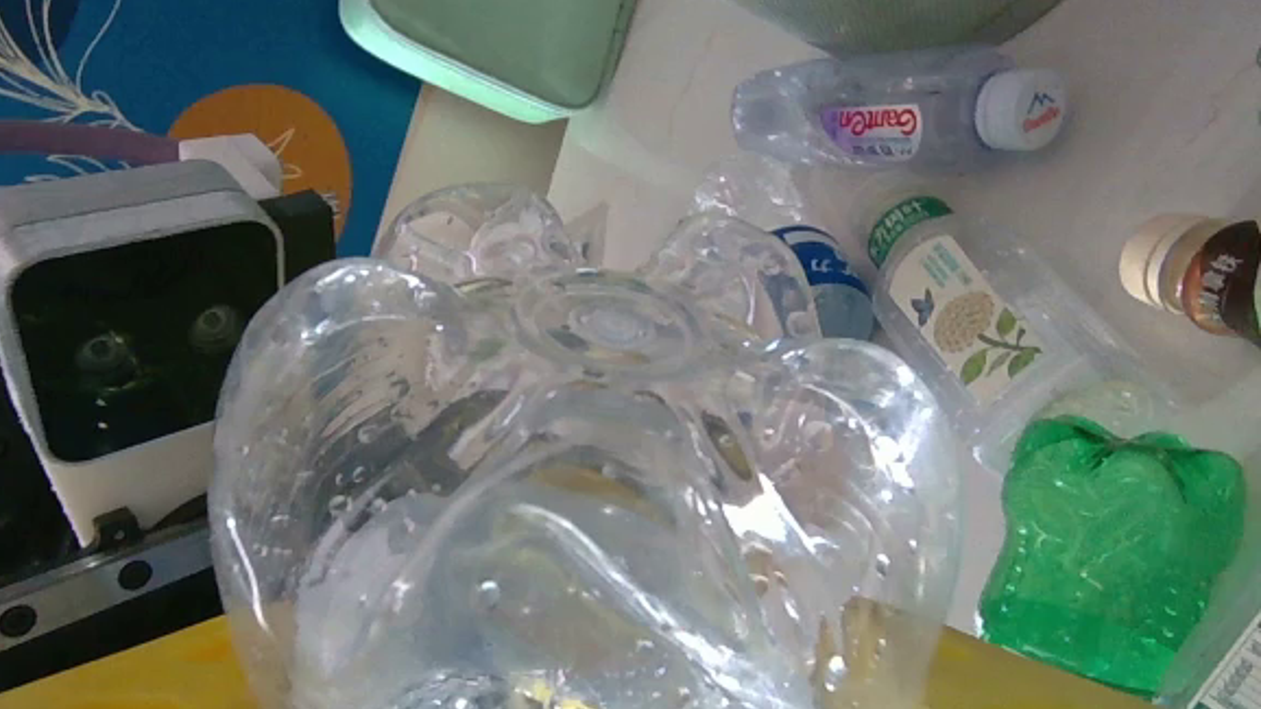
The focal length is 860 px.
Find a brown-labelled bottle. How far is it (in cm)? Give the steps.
Position in the image: (1185, 265)
Opposite edges: (1188, 316), (1198, 216)
Apparent size = √((1198 - 1188)² + (316 - 216)²) = 100 px
True size ≈ 3.3 cm
Depth = focal length · true size / apparent size = 860 · 3.3 / 100 = 28.4 cm
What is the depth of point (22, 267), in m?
0.120
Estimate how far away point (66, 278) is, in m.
0.125
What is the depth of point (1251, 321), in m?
0.250
